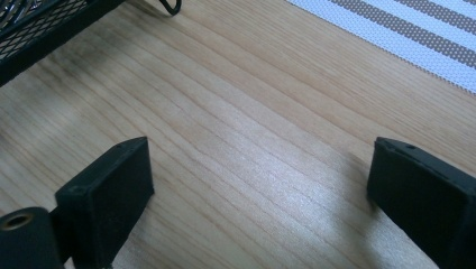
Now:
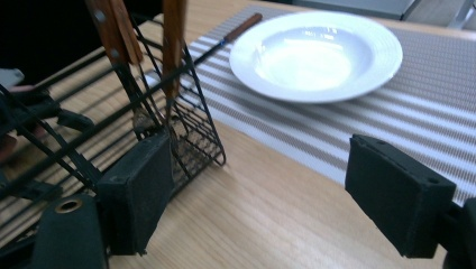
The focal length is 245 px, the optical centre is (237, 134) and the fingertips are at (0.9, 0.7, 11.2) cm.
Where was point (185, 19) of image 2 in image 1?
out of view
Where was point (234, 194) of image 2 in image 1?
[195, 61]
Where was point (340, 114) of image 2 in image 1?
out of view
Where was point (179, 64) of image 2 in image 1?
out of view
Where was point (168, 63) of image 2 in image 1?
out of view
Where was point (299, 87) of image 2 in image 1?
out of view
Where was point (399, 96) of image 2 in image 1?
out of view
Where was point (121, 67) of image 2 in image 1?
out of view
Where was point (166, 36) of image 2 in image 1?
out of view
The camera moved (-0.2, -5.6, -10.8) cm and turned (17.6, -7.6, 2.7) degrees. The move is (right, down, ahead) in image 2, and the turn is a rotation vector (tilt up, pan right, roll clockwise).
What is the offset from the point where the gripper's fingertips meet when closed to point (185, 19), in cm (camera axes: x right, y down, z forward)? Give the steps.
Same point in image 1: out of view, so can't triangulate
Depth ~ 14.0 cm
Right of the camera = (x - centre x) * depth / focal length = (185 - 237) * 14.0 / 245 = -3.0 cm
Down from the camera = (y - centre y) * depth / focal length = (19 - 134) * 14.0 / 245 = -6.6 cm
From the fingertips = (right, down, depth) - fingertips = (-3.0, -6.6, 14.0) - (0.9, 0.7, 11.2) = (-3.9, -7.3, 2.8) cm
Between the fingers? no
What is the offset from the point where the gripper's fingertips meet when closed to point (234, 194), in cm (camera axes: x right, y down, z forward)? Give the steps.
Same point in image 1: (195, 61)
Lens distortion: small
With the camera's turn undone = (195, 61) rotated by (-17.6, 7.6, -2.7) degrees = (228, 140)
Shift in y = 140 - 194 = -54 px
Pixels from centre = 140 - 134 = 6 px
Depth = (focal length * move down - pixels from centre * move ahead) / shift = (245 * (-5.6) - 6 * (-10.8)) / (-54) = (-1372 - (-64.8)) / (-54) = -1307.2 / (-54) = 24.2 cm
Right of the camera = (x - centre x) * depth / focal length = (234 - 237) * 24.2 / 245 = -0.3 cm
Down from the camera = (y - centre y) * depth / focal length = (194 - 134) * 24.2 / 245 = 5.9 cm
From the fingertips = (right, down, depth) - fingertips = (-0.3, 5.9, 24.2) - (0.9, 0.7, 11.2) = (-1.2, 5.2, 13.0) cm
Between the fingers? no
